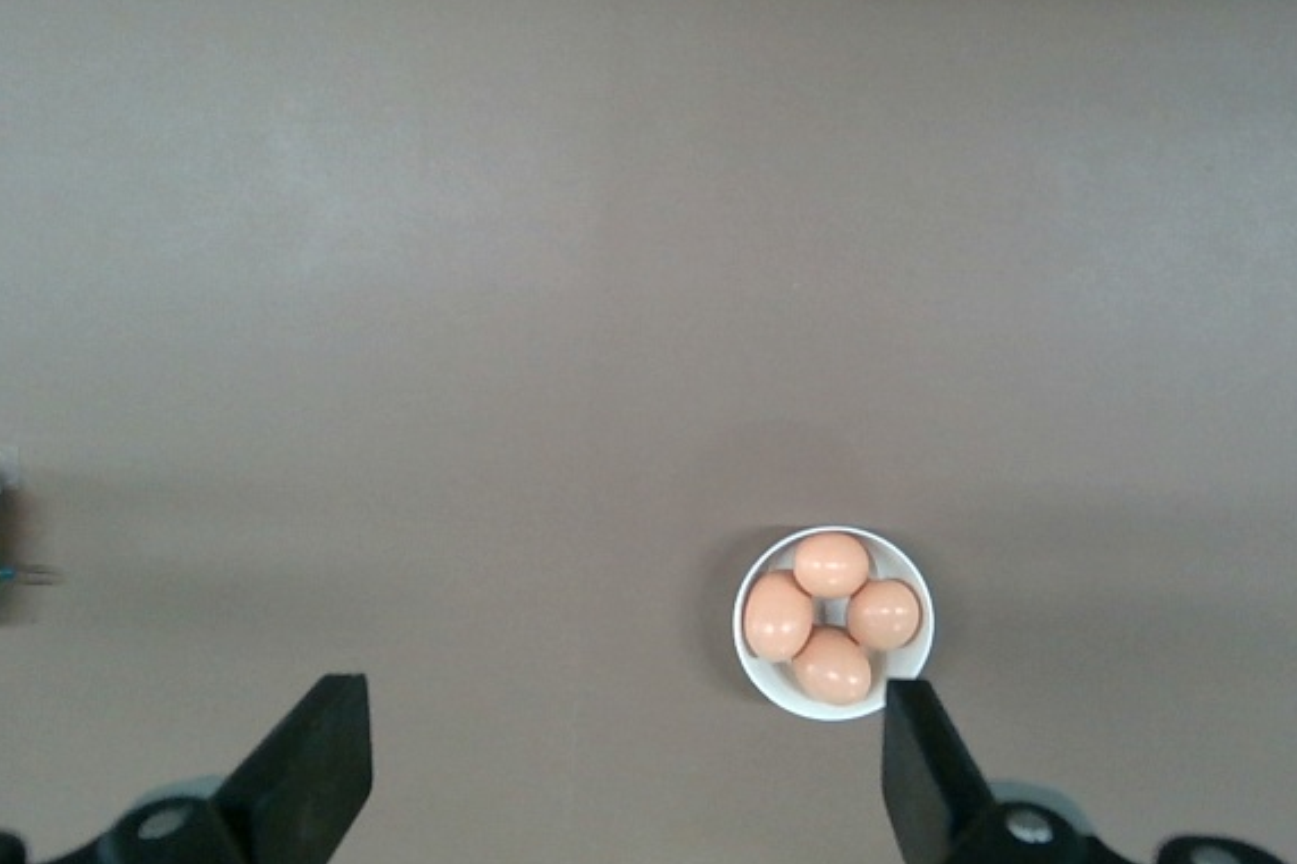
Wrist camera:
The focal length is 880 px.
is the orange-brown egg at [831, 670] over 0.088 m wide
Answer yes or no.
No
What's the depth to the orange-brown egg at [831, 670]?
0.507 m
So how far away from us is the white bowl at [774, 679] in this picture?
0.527 m
